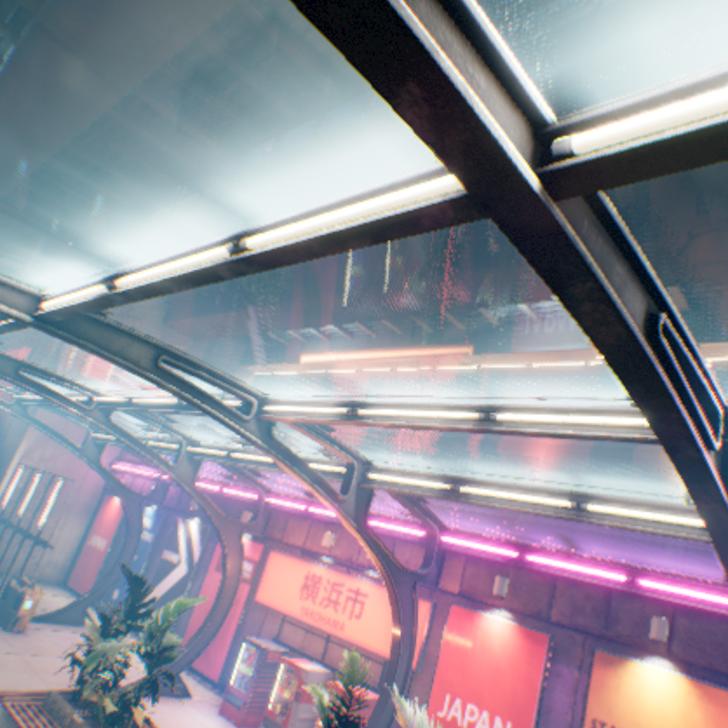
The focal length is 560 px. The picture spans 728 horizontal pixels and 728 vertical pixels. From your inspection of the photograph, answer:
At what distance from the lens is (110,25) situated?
1247 cm

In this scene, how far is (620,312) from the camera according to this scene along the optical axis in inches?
120

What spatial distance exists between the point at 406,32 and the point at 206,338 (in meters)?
31.2

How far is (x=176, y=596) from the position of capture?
68.1 feet

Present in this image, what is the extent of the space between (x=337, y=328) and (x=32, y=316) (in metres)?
20.6

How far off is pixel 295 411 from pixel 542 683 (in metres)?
7.75

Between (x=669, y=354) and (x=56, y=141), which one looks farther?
(x=56, y=141)

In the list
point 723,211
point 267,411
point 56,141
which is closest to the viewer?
point 267,411

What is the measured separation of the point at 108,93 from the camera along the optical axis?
14.6 meters

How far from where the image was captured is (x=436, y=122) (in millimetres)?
2182

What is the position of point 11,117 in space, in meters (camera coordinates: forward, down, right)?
(17.02, -6.96, -9.94)

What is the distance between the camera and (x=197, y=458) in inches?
650

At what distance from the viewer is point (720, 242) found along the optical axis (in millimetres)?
11250

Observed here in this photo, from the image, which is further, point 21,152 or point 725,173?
point 21,152

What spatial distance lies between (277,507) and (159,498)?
7952 millimetres

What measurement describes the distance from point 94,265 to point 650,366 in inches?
1211

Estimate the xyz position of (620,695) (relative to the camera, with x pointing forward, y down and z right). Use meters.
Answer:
(9.94, 6.29, 4.88)

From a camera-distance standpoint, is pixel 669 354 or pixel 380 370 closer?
pixel 669 354

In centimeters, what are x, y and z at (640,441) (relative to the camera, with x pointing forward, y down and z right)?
(526, 77, 273)

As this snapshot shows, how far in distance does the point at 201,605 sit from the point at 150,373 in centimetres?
1401

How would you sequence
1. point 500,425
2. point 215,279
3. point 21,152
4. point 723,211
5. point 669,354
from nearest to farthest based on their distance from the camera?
point 669,354 → point 215,279 → point 500,425 → point 723,211 → point 21,152

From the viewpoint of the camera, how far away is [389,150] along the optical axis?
1632cm

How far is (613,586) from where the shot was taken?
394 inches
